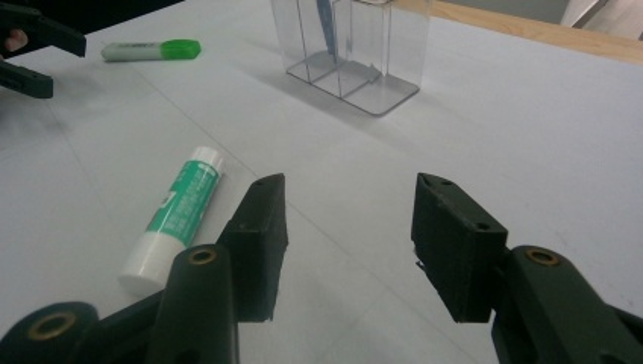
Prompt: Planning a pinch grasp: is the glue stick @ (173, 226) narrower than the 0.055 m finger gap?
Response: Yes

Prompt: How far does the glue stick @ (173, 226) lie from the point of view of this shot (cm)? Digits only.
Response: 17.9

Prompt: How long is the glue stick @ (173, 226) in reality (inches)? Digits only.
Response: 3.8

